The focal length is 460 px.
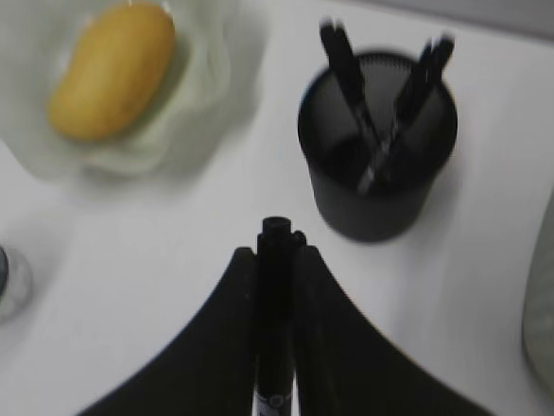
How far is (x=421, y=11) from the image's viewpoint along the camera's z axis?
14.15 inches

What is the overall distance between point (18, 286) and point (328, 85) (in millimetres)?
247

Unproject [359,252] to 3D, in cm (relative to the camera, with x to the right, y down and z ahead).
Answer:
(5.6, 3.0, 31.5)

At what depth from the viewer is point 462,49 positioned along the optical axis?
0.339 m

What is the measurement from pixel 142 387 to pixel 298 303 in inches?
1.62

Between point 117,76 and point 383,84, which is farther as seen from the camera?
point 117,76

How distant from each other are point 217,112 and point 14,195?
0.559 ft

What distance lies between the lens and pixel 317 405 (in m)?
0.073

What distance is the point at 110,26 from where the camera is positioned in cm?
33.7

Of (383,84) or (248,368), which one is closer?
(248,368)

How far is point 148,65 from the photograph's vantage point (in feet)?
1.127

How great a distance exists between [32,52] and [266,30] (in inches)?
7.39

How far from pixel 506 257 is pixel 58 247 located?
313 millimetres

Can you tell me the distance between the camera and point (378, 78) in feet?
0.876

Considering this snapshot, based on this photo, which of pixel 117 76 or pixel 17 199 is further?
pixel 17 199

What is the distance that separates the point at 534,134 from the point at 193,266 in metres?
0.253

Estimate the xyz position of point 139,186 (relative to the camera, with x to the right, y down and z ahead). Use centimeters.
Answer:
(-10.3, -1.6, 35.1)

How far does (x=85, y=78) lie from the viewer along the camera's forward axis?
0.327 meters

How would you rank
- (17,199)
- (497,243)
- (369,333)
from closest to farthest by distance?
(369,333)
(497,243)
(17,199)

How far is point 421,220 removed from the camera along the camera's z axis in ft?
1.031

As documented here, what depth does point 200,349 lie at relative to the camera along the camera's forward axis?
0.249 feet

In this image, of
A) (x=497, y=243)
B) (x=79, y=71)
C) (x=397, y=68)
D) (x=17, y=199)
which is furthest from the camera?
(x=17, y=199)

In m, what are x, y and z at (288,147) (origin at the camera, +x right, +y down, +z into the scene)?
(0.009, -0.045, 0.339)
